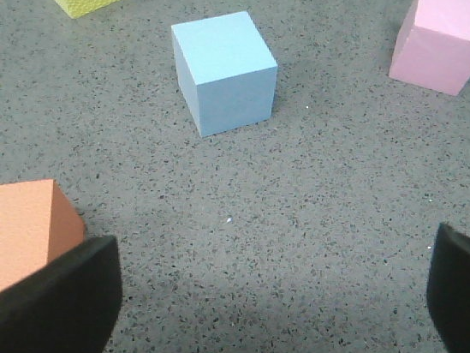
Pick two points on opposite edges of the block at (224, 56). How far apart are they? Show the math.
Physical span ~ 8.2 cm
Opposite edges: (216, 17), (238, 126)
Apparent span = sqrt((238 - 216)**2 + (126 - 17)**2) = 111 px
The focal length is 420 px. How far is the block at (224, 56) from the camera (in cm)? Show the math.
Distance from the camera = focal length * physical span / apparent span = 420 * 8.2 / 111 = 31.0 cm
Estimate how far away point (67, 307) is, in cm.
7.5
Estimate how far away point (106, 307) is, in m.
0.089
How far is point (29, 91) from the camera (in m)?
0.335
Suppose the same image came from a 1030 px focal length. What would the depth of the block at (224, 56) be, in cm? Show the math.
Distance from the camera = focal length * physical span / apparent span = 1030 * 8.2 / 111 = 76.1 cm
